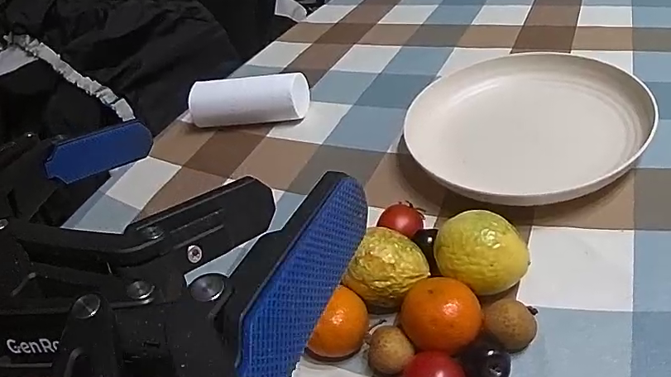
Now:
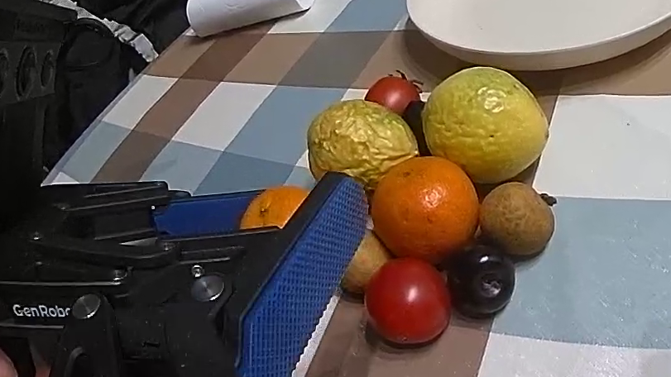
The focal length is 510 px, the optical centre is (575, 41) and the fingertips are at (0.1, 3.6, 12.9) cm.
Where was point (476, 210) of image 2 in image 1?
[481, 317]
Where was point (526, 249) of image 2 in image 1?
[518, 345]
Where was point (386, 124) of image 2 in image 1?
[408, 251]
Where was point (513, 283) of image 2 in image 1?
[509, 368]
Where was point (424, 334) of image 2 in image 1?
out of view
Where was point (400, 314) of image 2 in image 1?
out of view
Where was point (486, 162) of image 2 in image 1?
[487, 282]
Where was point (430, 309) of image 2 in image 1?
out of view
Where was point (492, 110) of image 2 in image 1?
[492, 246]
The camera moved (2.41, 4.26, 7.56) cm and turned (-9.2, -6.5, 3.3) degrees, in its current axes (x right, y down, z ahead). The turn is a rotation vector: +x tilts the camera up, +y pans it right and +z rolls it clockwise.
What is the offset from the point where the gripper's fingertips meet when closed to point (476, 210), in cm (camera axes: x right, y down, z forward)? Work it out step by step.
Match in image 1: (481, 317)
Lens distortion: too large to triangulate
Depth by eye ≈ 18.4 cm
Right of the camera ≈ -3.8 cm
Down from the camera ≈ 6.5 cm
Offset = (right, down, depth) - fingertips = (-3.8, 6.5, 18.4) - (0.1, 3.6, 12.9) = (-3.9, 2.9, 5.5) cm
Would the fingertips close on that exact spot? no
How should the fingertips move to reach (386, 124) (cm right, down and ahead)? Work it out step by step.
Match in image 1: (408, 251)
Lens distortion: too large to triangulate
Depth by eye ≈ 20.7 cm
Right of the camera ≈ -8.1 cm
Down from the camera ≈ 3.6 cm
Offset = (right, down, depth) - fingertips = (-8.1, 3.6, 20.7) - (0.1, 3.6, 12.9) = (-8.2, 0.0, 7.8) cm
Would the fingertips close on that exact spot? no
